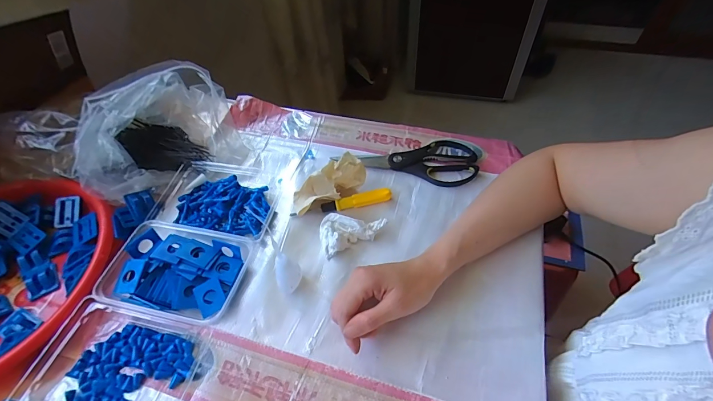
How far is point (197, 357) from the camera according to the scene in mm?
384

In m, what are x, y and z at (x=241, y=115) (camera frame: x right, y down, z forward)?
(-0.209, -0.154, 0.626)

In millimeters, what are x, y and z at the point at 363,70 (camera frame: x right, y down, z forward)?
(37, -725, 1921)

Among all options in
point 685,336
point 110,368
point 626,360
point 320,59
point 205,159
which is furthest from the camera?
point 320,59

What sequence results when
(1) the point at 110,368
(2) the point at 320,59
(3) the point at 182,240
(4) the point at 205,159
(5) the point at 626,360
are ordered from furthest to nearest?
(2) the point at 320,59
(4) the point at 205,159
(3) the point at 182,240
(1) the point at 110,368
(5) the point at 626,360

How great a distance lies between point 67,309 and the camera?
40.0 cm

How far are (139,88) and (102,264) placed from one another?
0.27m

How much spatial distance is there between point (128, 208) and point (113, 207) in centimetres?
2.4

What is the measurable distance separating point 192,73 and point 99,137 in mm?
178

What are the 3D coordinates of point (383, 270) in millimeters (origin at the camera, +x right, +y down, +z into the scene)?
(29, 74, 363)

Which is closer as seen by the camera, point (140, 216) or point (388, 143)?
point (140, 216)

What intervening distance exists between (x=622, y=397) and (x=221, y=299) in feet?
1.34

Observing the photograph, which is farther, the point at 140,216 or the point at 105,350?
the point at 140,216

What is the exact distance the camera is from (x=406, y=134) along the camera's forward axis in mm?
593

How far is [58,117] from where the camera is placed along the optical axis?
1.649ft

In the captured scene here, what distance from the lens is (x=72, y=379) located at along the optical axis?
0.37 metres

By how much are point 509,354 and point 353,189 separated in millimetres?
285

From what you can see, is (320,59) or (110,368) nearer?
(110,368)

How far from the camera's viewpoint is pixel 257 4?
1275 millimetres

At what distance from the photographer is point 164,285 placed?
0.42 m

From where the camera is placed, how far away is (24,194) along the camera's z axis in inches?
20.22

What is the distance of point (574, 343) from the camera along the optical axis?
37.8 centimetres

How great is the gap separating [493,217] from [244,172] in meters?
0.36
